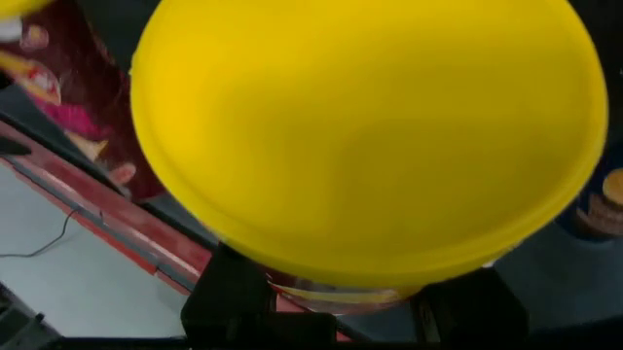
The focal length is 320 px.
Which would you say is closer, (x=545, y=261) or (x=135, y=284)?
(x=545, y=261)

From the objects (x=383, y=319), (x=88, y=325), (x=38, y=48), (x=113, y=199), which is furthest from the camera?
(x=88, y=325)

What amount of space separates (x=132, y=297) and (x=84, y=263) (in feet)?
0.835

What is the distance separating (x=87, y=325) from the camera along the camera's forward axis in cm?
111.1

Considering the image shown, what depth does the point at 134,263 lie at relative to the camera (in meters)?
1.181

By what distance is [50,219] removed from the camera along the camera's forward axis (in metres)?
1.314

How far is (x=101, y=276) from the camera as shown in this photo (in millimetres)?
1177

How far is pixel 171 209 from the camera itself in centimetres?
33.3

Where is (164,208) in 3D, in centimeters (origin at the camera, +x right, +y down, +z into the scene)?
(-15.1, 3.4, 33.3)

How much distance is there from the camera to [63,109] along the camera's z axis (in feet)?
0.725

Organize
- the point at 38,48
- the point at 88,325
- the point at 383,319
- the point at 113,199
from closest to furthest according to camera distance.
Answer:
the point at 38,48, the point at 383,319, the point at 113,199, the point at 88,325

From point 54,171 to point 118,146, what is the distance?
188 millimetres

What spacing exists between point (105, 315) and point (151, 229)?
1054 millimetres

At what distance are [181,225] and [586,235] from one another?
385mm

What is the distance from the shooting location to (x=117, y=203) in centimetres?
34.8

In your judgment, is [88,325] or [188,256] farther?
[88,325]

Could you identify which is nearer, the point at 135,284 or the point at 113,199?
the point at 113,199

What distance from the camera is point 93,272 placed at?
1.187m

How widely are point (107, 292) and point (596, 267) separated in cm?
134.8

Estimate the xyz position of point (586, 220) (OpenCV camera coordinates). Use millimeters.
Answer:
(246, 39, 284)

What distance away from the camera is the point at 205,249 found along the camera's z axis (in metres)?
0.314

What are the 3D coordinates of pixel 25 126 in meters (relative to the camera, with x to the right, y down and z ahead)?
(-0.358, -0.063, 0.406)

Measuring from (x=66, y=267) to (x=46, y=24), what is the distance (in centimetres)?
135.4
